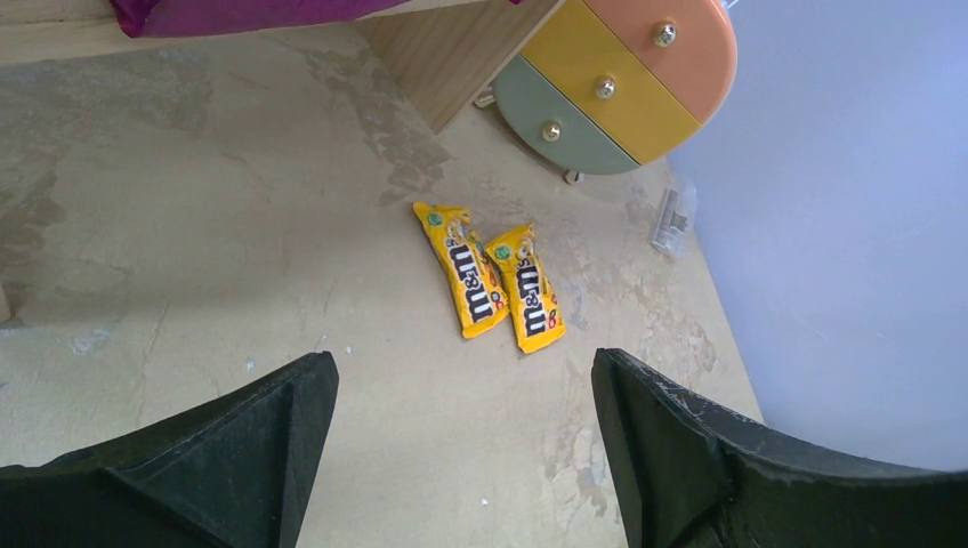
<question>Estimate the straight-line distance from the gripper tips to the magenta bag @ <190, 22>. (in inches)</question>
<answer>5.1 inches</answer>
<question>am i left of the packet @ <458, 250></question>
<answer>nope</answer>
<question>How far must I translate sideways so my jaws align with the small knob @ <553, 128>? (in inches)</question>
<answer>right 3.0 inches</answer>
